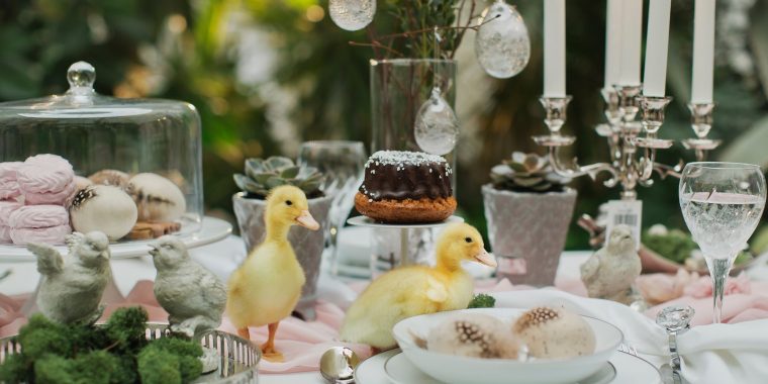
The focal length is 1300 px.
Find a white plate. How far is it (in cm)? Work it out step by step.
Pixel: (401, 226)
Edge pixels: (347, 222), (463, 221)
Span in pixels = √((463 − 347)² + (222 − 221)²) = 116 px
Real span ≈ 13.0 cm
Depth = focal length × real span / span in pixels = 1300 × 13.0 / 116 = 145.7 cm
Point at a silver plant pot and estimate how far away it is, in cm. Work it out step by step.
Pixel: (296, 237)
Edge pixels: (242, 192), (319, 274)
Span in pixels = √((319 − 242)² + (274 − 192)²) = 112 px
Real span ≈ 14.0 cm
Depth = focal length × real span / span in pixels = 1300 × 14.0 / 112 = 162.5 cm
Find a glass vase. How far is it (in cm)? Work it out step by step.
Pixel: (399, 135)
Edge pixels: (397, 265), (409, 59)
Span in pixels = √((409 − 397)² + (265 − 59)²) = 206 px
Real span ≈ 26.8 cm
Depth = focal length × real span / span in pixels = 1300 × 26.8 / 206 = 169.1 cm
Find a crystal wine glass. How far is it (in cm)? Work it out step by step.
Pixel: (722, 214)
Edge pixels: (717, 321), (724, 164)
Span in pixels = √((724 − 717)² + (321 − 164)²) = 157 px
Real span ≈ 16.5 cm
Depth = focal length × real span / span in pixels = 1300 × 16.5 / 157 = 136.6 cm
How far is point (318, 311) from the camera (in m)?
1.617
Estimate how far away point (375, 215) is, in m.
1.461
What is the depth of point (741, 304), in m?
1.490
